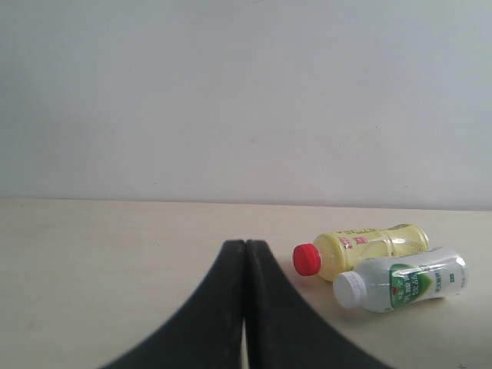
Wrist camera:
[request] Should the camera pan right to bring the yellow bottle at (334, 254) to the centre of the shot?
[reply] yes
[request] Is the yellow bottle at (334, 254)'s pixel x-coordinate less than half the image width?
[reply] no
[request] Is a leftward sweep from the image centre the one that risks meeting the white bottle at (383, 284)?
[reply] no
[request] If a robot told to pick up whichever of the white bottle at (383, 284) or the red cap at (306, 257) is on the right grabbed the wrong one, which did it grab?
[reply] the red cap
